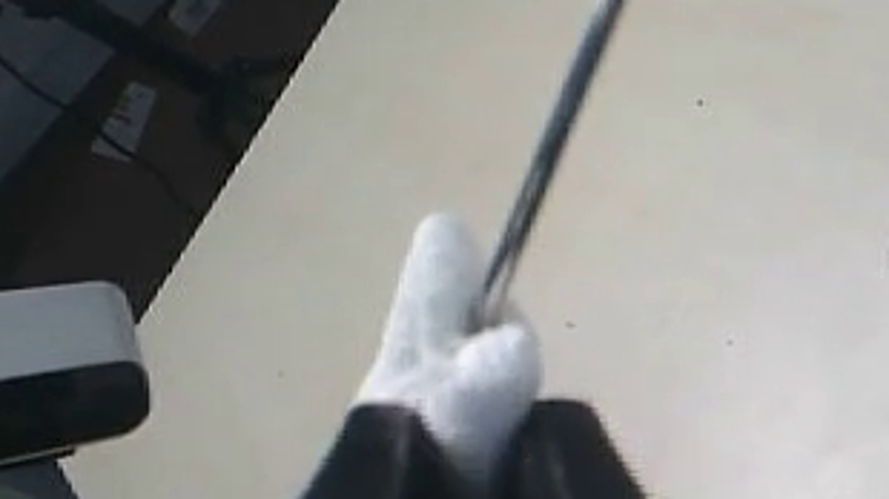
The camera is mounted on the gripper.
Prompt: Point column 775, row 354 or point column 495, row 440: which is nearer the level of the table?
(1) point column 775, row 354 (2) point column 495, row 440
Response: 1

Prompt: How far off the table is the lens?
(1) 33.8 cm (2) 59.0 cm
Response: 1

